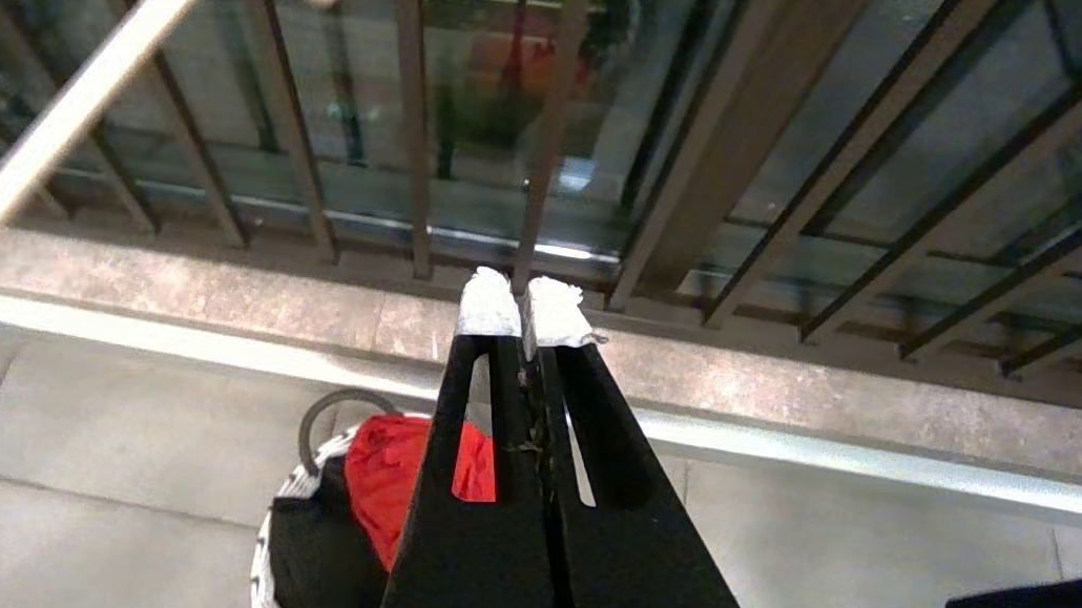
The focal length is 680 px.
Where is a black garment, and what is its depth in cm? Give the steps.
Position in the image: (328, 572)
Endpoints: (273, 574), (366, 540)
Span in the image = √((366 - 273)² + (574 - 540)²) = 99 px
Real span ≈ 11.1 cm
Depth = focal length · real span / span in the image = 680 · 11.1 / 99 = 76.2 cm
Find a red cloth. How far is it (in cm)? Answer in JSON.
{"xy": [385, 457], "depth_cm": 81.2}
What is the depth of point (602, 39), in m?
0.57
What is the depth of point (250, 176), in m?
0.87
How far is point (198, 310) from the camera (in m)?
0.99
